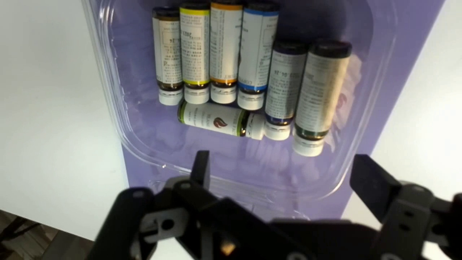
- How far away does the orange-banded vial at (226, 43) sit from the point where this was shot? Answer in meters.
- around 0.19 m
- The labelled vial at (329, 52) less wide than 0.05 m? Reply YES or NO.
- YES
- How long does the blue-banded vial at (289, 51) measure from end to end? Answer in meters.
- around 0.08 m
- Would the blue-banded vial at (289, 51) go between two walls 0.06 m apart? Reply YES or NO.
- YES
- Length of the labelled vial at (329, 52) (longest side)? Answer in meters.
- around 0.09 m
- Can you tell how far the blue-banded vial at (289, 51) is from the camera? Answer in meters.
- around 0.18 m
